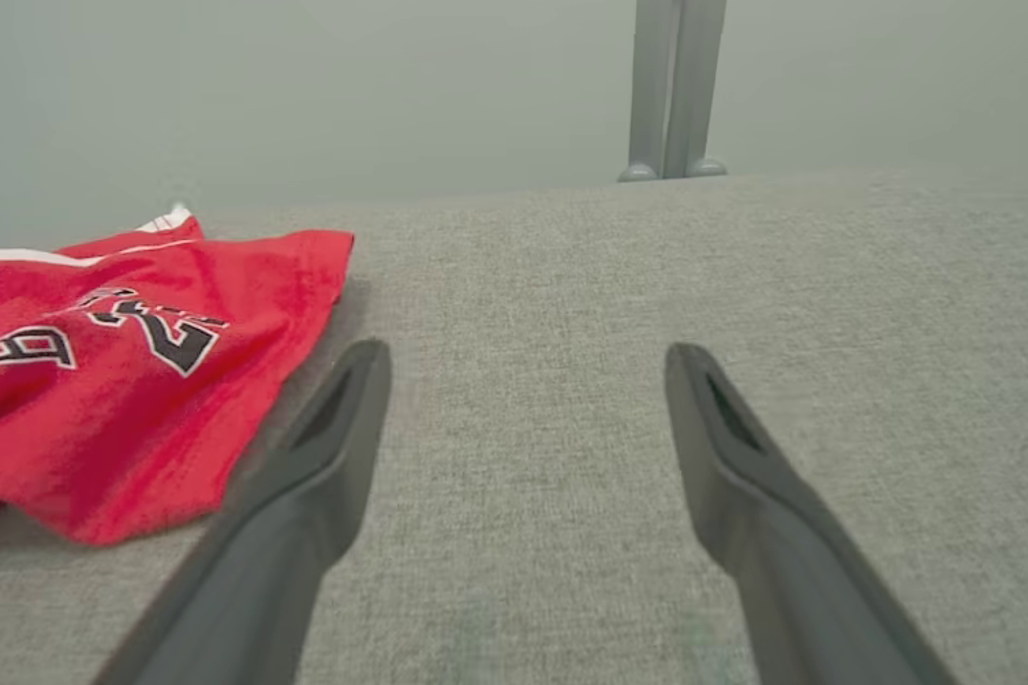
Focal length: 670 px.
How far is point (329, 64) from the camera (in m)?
0.568
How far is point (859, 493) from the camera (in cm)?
16.2
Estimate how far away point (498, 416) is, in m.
0.191
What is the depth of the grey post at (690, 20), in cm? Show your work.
Actual size: about 7.7 cm
Endpoints: (635, 17), (722, 23)
Apparent size = sqrt((722 - 635)^2 + (23 - 17)^2) = 87 px
Depth = focal length * actual size / apparent size = 670 * 7.7 / 87 = 59.3 cm
